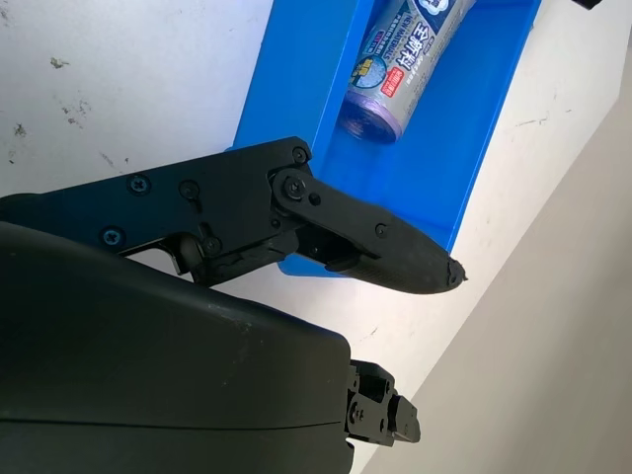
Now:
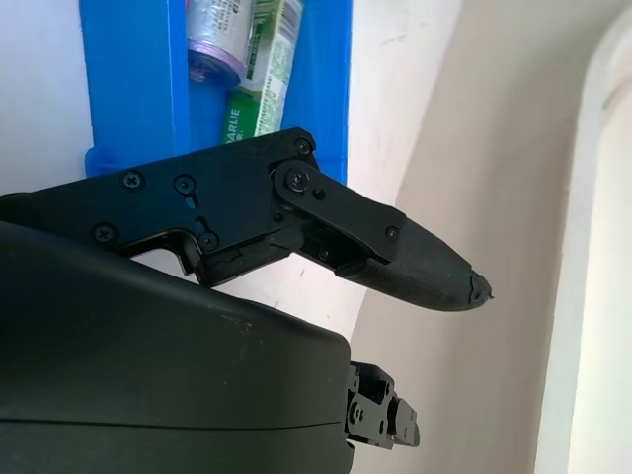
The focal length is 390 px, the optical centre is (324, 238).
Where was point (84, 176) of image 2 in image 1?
hidden
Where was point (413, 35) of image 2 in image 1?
[558, 118]
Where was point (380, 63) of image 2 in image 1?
[515, 140]
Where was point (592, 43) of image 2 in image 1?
out of view
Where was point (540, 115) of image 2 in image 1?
out of view
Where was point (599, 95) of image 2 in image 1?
out of view
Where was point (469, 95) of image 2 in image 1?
[607, 191]
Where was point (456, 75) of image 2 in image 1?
[597, 167]
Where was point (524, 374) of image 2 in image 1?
out of view
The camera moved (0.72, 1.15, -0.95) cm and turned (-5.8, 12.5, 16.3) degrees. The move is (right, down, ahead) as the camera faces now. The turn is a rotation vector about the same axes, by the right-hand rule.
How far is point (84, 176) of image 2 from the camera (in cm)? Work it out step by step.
In image 1: hidden, so can't triangulate
Depth ≈ 20.8 cm
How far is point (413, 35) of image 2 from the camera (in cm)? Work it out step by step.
In image 1: (558, 118)
Lens distortion: small
Without the rotation = (558, 118) rotated by (5.8, -12.5, -16.3) degrees = (418, 39)
Disparity in x = 418 - 413 = 5 px, too small to triangulate
Depth ≈ 57.5 cm
